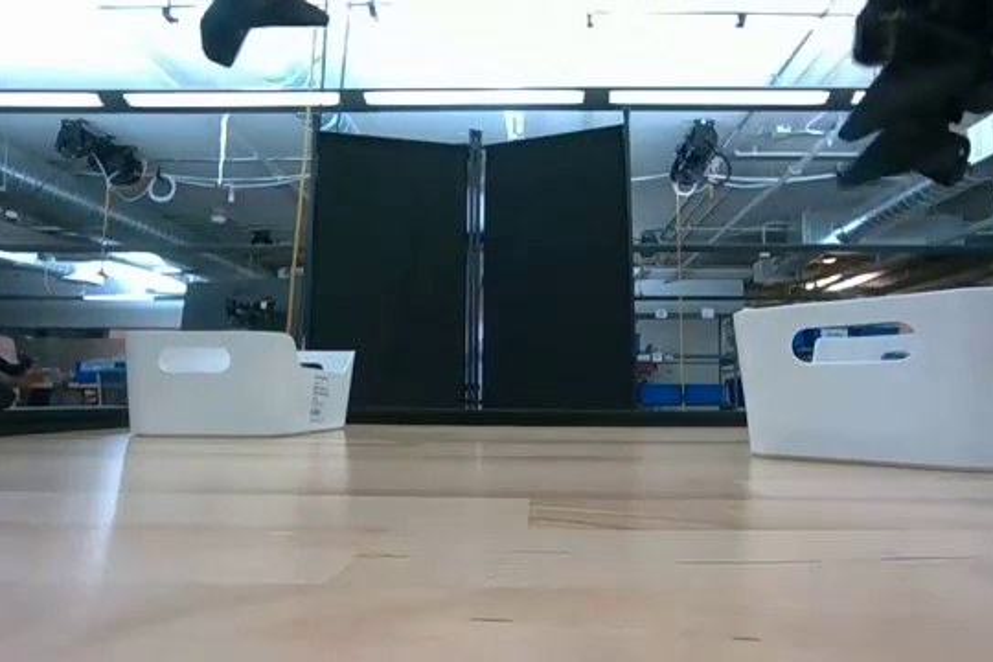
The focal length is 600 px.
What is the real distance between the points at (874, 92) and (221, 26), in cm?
53.2
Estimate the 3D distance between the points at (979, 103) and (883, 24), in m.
0.08
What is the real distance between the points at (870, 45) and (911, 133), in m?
0.07
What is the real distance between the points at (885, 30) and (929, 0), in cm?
3.1
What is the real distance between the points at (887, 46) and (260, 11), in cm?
49.1
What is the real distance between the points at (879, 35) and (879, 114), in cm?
10.2
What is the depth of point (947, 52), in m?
0.35
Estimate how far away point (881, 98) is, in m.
0.37
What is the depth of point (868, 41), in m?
0.44
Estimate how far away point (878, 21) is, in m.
0.42
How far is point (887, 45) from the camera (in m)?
0.43
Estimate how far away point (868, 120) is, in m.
0.38
